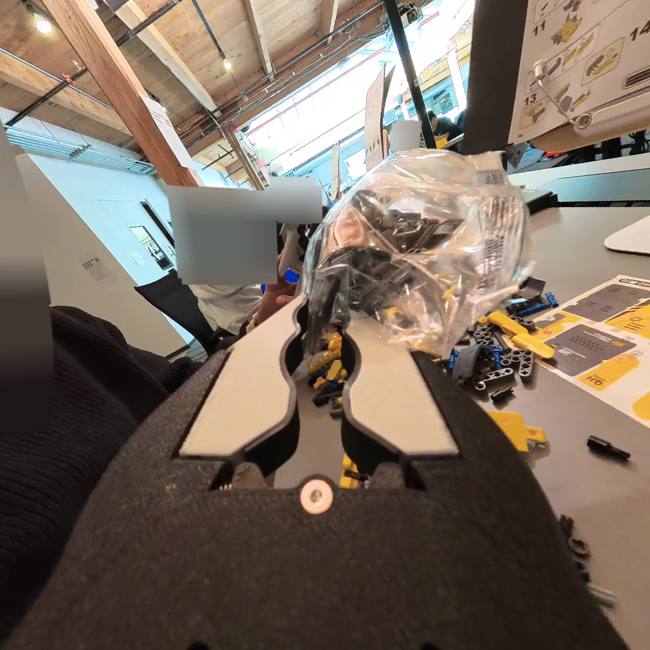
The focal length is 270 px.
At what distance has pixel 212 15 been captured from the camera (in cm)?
342.4

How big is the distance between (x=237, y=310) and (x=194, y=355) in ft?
10.130

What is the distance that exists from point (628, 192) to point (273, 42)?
6.325m

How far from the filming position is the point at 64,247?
10.658 ft

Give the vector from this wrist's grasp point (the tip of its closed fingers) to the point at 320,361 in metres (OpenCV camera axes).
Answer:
(-0.006, 0.065, 0.233)

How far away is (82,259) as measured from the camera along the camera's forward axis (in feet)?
10.950

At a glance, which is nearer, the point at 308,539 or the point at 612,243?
the point at 308,539

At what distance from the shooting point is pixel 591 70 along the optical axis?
22.3 cm

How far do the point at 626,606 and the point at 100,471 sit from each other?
36.6 cm

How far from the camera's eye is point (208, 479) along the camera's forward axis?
5.9 centimetres

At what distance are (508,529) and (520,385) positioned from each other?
8.08 inches

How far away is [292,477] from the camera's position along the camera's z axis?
24.8 centimetres

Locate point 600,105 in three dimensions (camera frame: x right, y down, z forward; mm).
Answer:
(221, -176, 219)

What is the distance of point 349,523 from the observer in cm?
4.9

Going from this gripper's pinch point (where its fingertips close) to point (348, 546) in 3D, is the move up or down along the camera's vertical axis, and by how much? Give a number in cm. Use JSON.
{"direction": "down", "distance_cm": 5.2}

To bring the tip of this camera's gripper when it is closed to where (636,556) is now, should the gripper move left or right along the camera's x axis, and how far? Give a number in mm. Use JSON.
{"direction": "right", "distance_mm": 138}

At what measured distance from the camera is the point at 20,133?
2.916 metres

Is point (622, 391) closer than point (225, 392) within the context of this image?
No

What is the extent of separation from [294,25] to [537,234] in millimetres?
6343

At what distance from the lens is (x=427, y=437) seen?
6.8 cm

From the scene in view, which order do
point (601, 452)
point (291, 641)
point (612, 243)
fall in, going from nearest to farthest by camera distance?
point (291, 641)
point (601, 452)
point (612, 243)

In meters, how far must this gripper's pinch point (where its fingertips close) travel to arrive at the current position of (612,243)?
0.354

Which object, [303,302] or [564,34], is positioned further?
[564,34]

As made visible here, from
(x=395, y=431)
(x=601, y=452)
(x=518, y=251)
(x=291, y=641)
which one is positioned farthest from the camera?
(x=601, y=452)

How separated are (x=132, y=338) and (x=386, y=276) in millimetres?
4580

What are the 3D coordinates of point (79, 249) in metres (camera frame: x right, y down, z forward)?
(-2.974, -0.912, 3.302)

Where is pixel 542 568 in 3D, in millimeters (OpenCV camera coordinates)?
(37, 41, 46)
